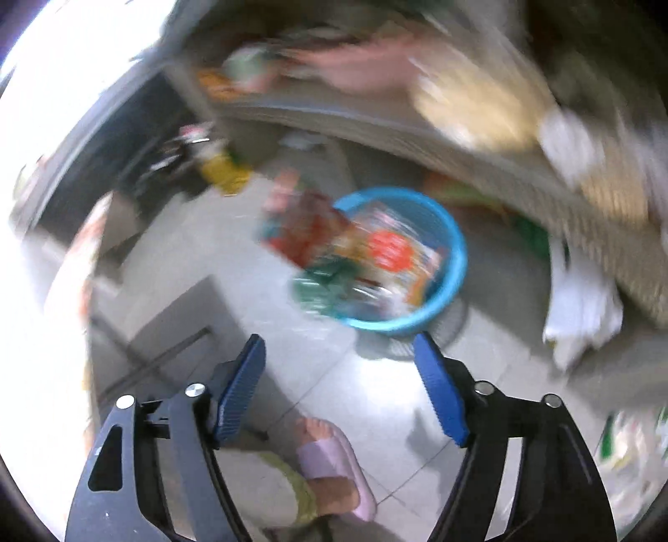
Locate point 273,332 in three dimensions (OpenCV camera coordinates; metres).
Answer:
(-0.181, 0.154, 0.654)

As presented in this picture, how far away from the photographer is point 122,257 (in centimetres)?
122.6

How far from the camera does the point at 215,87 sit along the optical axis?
654 millimetres

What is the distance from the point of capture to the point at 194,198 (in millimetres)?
1139

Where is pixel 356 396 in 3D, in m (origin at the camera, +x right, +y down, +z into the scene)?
(0.034, 0.269, 0.519)

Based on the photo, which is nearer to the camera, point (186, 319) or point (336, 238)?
point (336, 238)

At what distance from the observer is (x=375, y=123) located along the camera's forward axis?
1.084ft

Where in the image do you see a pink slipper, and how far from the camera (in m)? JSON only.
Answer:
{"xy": [330, 463], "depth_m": 0.393}

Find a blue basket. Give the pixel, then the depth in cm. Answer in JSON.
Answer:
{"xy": [453, 266], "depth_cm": 36.7}

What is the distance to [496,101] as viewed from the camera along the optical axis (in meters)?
0.208

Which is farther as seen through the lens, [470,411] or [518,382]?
[518,382]

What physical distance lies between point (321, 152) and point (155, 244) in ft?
3.181

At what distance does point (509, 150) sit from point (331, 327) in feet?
1.710

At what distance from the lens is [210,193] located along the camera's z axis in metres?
1.095

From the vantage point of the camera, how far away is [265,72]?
1.697ft

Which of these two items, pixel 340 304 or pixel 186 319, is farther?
pixel 186 319

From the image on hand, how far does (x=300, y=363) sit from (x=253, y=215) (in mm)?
577

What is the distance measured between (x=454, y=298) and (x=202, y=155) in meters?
1.034

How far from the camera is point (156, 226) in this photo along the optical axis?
3.874 feet
